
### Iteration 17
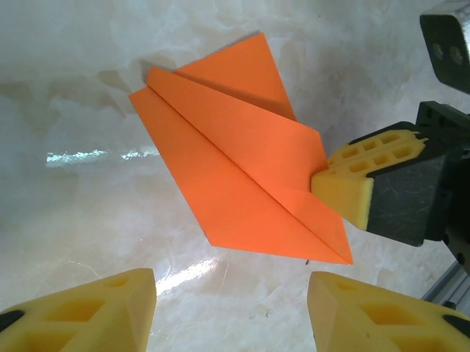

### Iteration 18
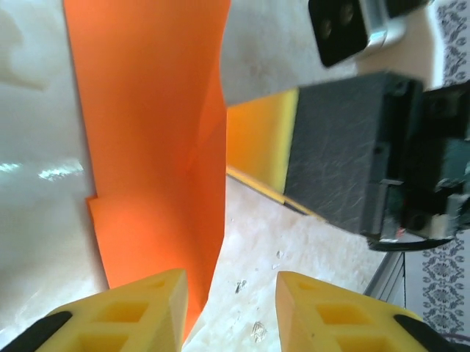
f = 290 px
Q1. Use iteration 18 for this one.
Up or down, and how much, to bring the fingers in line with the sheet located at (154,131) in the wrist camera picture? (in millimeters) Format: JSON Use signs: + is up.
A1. {"up_mm": 33}

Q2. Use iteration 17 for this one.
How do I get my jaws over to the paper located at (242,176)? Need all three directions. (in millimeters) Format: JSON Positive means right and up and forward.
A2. {"right_mm": 6, "up_mm": 1, "forward_mm": 79}

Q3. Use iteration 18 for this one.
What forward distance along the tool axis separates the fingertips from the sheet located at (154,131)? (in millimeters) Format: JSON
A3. {"answer_mm": 60}

